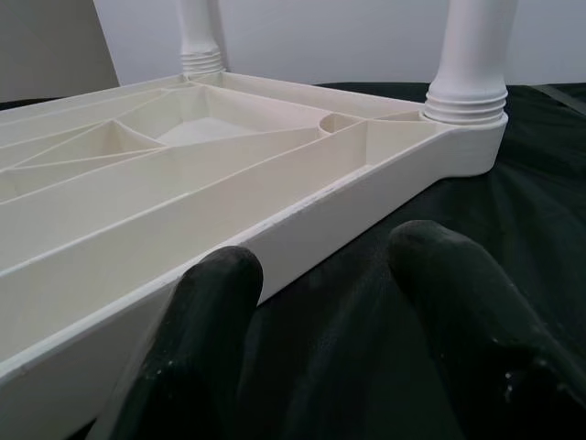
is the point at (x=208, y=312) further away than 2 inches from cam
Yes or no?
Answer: Yes
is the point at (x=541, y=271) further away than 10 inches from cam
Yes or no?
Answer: No
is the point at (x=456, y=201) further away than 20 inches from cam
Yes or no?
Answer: No
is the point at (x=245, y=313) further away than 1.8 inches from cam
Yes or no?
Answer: Yes
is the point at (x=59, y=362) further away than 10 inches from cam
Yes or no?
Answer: No
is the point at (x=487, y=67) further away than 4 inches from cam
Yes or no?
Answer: Yes
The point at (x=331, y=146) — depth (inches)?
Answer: About 9.3 inches
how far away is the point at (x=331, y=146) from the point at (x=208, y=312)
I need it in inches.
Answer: About 7.3 inches
